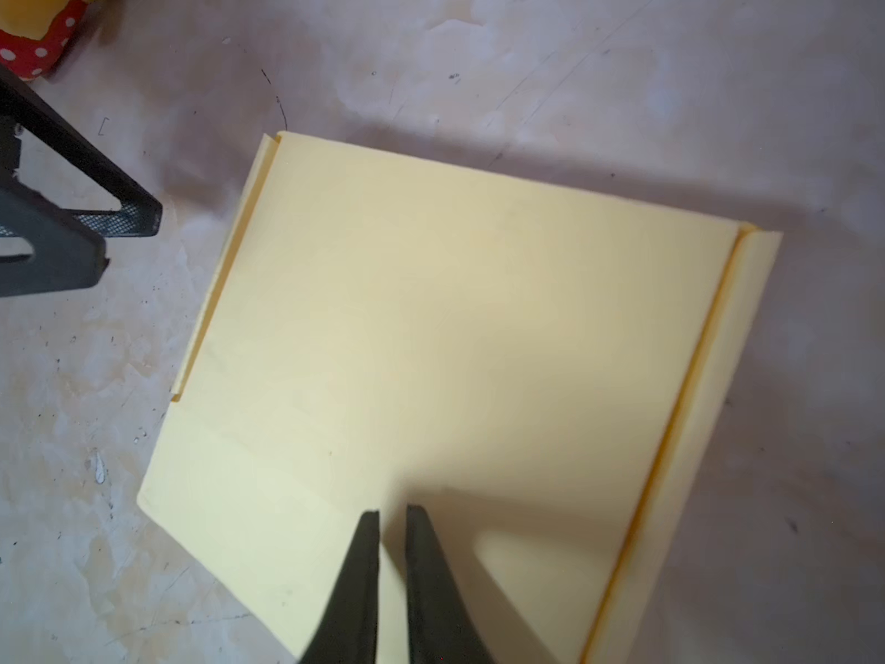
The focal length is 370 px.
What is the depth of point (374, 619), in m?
0.070
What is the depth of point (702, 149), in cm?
12.2
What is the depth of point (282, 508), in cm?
11.5
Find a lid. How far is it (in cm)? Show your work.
Pixel: (453, 345)
Edge pixels: (196, 326), (686, 499)
Size in the image = sqrt((686 - 196)^2 + (499 - 326)^2) = 520 px
Physical size: about 15.1 cm
Distance = focal length * physical size / size in the image = 370 * 15.1 / 520 = 10.7 cm
